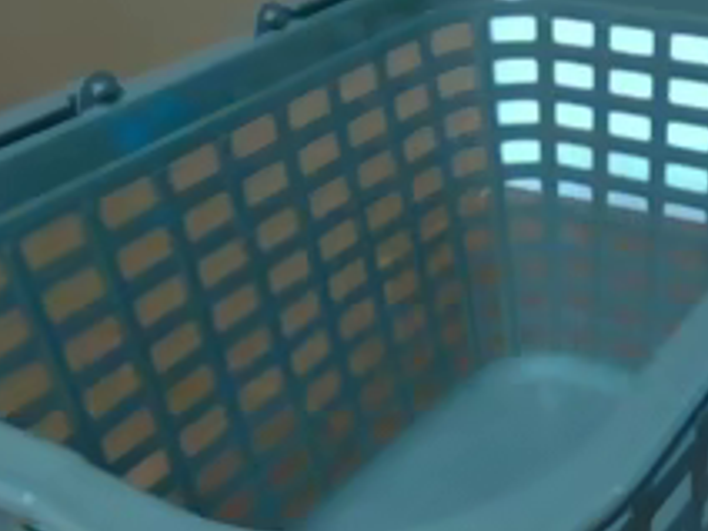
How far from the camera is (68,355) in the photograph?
451 mm

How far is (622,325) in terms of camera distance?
647 mm

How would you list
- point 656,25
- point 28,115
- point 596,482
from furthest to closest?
point 656,25, point 28,115, point 596,482

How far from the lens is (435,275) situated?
635 millimetres

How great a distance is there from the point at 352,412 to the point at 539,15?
0.24m

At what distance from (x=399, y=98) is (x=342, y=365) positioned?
144 millimetres

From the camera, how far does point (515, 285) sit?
67.0 cm

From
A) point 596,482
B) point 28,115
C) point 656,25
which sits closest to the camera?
point 596,482

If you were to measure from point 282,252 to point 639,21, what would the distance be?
0.21 m

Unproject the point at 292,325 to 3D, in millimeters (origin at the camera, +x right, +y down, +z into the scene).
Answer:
(-29, 31, 556)

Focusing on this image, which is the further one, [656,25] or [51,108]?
[656,25]

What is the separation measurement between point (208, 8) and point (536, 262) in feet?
0.79

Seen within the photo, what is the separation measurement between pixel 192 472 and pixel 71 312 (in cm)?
10.7

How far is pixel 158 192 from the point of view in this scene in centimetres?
46.6

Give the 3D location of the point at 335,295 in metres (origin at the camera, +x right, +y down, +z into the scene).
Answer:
(-0.007, 0.016, 0.572)

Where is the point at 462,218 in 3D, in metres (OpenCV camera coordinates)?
(0.065, -0.027, 0.642)

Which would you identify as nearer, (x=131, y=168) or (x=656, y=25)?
(x=131, y=168)

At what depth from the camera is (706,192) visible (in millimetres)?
565

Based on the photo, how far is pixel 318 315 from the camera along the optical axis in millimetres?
560

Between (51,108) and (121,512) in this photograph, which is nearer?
(121,512)

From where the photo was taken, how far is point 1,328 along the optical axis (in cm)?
43.2

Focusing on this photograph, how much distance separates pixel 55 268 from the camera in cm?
43.4

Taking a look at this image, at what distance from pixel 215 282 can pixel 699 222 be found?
25.9 centimetres
